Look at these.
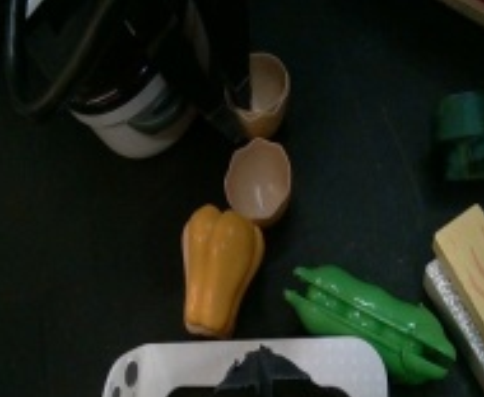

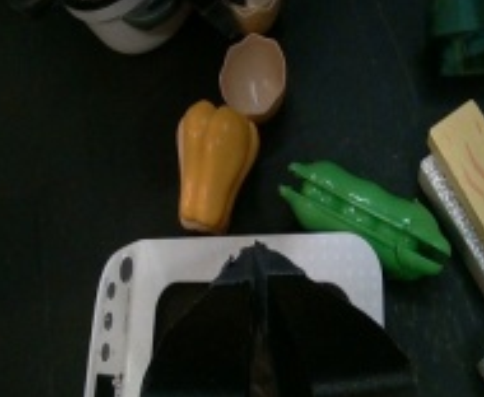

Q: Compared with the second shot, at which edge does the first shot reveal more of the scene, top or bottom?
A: Top
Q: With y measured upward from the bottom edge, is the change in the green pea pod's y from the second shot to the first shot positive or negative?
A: Negative
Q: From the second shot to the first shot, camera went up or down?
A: Up
